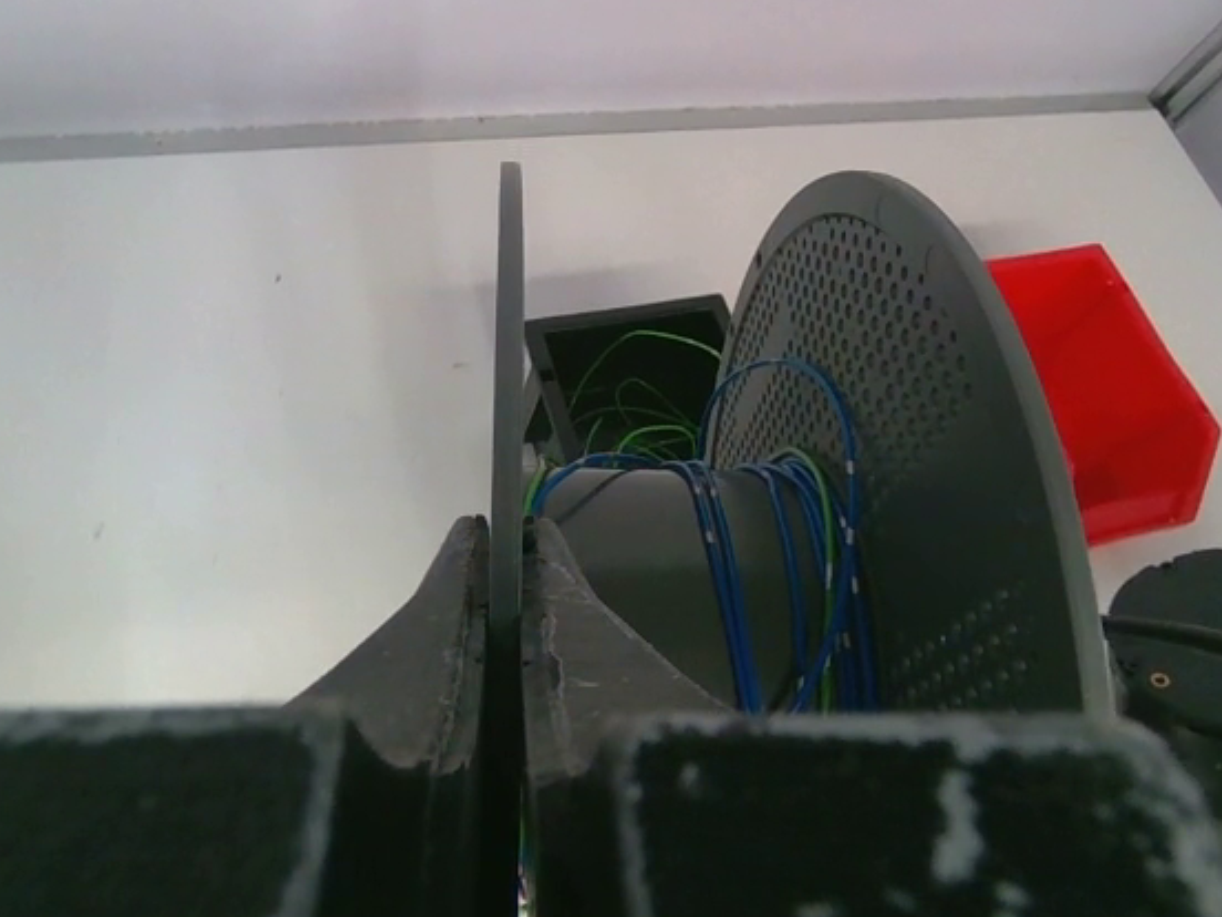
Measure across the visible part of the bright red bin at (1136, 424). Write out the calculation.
Physical span ≈ 18.3 cm
Opposite edges: (1069, 249), (1168, 526)
Span in the image = √((1168 − 1069)² + (526 − 249)²) = 294 px
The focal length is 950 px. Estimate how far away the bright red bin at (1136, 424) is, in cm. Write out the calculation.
Depth = focal length × physical span ÷ span in the image = 950 × 18.3 ÷ 294 = 59.1 cm
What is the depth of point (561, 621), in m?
0.099
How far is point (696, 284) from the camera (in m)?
0.645
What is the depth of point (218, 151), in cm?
62.6
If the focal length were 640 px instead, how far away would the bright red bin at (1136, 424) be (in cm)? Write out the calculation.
Depth = focal length × physical span ÷ span in the image = 640 × 18.3 ÷ 294 = 39.8 cm
